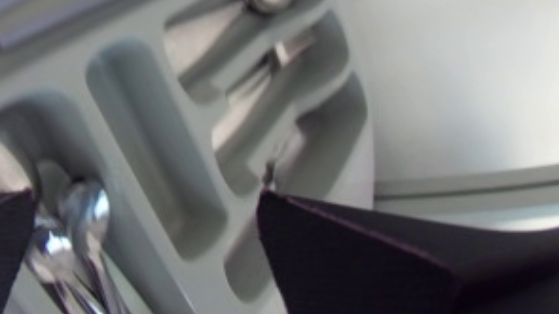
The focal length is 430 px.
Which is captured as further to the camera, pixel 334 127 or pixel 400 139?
pixel 400 139

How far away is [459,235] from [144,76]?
18.0 centimetres

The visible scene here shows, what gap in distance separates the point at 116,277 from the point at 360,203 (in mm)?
405

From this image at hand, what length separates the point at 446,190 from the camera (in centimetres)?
60.4

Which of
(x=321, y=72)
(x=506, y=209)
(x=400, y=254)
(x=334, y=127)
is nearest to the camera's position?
(x=400, y=254)

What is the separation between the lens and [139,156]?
233mm

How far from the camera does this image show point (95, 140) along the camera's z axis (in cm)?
17.7

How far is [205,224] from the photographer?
0.827 feet

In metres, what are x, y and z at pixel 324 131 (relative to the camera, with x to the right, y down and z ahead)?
(0.046, -0.024, 0.431)

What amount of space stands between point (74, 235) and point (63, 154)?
0.131 feet

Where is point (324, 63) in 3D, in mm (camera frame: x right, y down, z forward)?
(45, -87, 405)

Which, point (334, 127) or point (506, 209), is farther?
point (506, 209)

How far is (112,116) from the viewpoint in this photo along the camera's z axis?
218mm

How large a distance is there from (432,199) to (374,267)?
0.576 metres

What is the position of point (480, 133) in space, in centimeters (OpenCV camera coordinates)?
(40.1, -3.0, 78.5)

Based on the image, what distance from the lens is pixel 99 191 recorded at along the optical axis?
19.1 cm

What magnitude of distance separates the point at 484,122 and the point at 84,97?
76.5 cm

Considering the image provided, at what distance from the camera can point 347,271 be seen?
7.9 centimetres

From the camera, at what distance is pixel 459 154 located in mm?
839

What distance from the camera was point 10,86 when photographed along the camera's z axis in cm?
14.3

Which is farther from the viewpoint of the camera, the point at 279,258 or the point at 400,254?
the point at 279,258

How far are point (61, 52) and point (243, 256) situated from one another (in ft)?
0.602

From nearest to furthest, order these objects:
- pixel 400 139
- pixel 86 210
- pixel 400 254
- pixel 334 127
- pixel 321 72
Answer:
1. pixel 400 254
2. pixel 86 210
3. pixel 321 72
4. pixel 334 127
5. pixel 400 139
